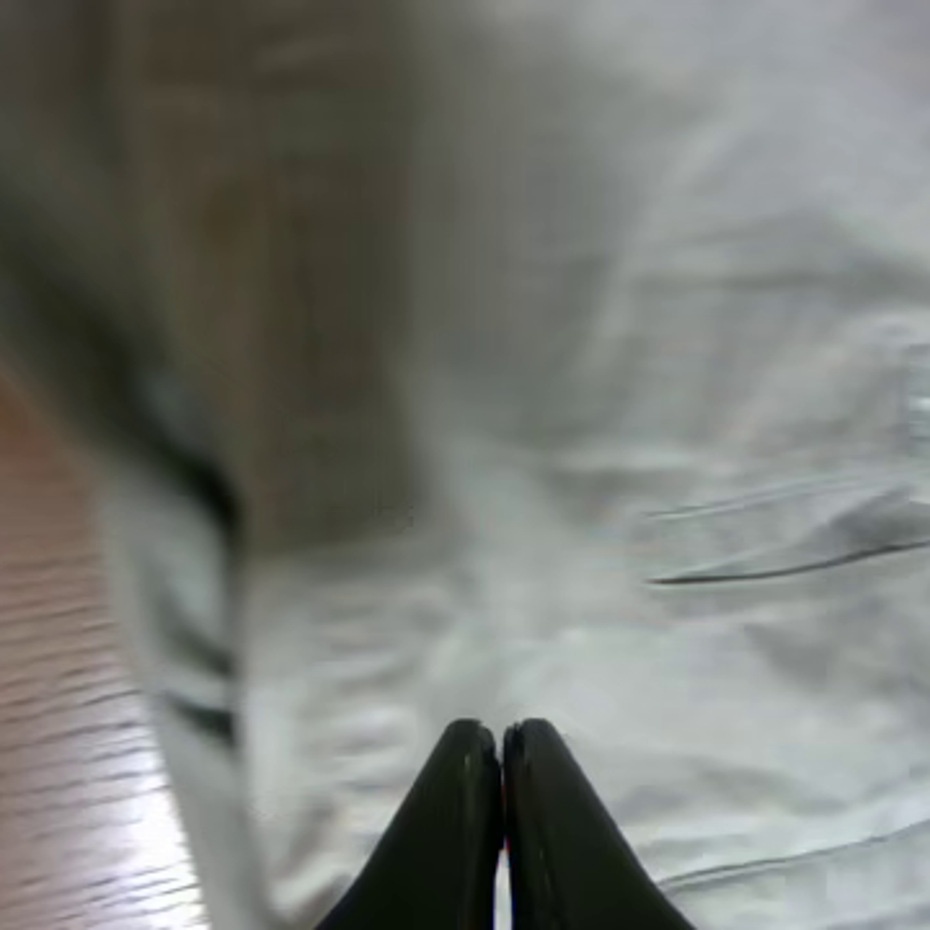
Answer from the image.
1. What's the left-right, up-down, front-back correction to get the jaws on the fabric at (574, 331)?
Move the gripper 14 millimeters right, 27 millimeters up and 77 millimeters forward.
